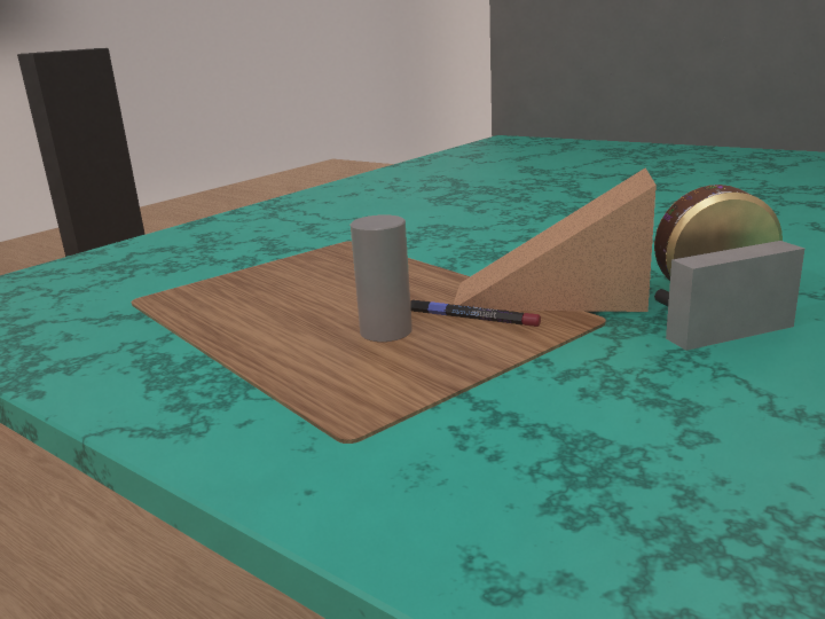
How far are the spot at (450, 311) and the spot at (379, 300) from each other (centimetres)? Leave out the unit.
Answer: 6.8
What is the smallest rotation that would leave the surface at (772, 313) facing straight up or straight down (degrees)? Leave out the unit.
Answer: 90
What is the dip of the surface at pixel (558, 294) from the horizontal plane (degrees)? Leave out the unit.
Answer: 90
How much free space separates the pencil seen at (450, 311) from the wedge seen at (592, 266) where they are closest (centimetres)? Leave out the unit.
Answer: 0.8
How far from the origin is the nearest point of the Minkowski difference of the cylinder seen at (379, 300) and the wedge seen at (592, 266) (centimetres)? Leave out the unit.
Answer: 4.2
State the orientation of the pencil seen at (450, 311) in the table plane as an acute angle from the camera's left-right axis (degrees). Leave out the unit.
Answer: 26
